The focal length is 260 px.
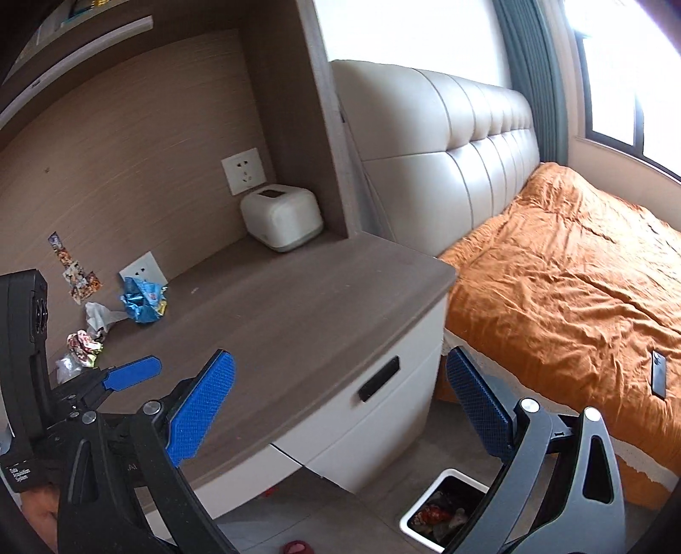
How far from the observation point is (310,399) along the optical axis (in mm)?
233

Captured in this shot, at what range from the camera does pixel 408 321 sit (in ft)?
0.948

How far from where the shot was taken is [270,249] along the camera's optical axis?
1.622ft

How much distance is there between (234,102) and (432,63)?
737mm

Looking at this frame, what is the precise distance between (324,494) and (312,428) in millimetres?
716

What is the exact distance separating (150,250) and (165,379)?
298mm

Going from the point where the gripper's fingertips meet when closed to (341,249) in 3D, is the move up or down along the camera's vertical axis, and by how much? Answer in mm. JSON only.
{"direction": "up", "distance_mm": 89}

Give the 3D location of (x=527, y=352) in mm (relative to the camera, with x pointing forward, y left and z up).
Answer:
(486, -446, -171)

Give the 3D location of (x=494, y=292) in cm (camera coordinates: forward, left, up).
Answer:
(62.7, -42.2, -3.3)

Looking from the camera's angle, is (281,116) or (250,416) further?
(281,116)

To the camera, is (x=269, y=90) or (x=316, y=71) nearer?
(x=316, y=71)

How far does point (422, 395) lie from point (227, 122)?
0.724 meters

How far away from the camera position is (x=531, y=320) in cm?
52.4

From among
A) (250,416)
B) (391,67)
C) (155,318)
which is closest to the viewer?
(250,416)

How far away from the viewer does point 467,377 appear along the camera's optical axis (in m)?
0.087

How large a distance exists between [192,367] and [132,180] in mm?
376

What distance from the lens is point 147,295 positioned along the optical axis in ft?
1.190

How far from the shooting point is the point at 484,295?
629 mm

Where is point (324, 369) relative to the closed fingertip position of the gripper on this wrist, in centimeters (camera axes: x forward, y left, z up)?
(12.9, 1.7, -5.5)

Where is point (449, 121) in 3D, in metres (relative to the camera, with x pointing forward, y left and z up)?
(0.605, -0.314, 0.457)

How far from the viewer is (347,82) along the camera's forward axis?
1.584ft

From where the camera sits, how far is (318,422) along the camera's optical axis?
283 millimetres

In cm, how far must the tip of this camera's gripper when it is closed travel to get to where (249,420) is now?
16.3

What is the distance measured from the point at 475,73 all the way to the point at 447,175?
3.021ft

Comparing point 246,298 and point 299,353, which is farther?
point 246,298

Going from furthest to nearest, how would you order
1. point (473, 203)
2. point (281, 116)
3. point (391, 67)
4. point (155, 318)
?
point (473, 203)
point (391, 67)
point (281, 116)
point (155, 318)

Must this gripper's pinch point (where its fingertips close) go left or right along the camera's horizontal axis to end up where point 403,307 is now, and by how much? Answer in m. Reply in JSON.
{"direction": "right", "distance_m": 0.076}
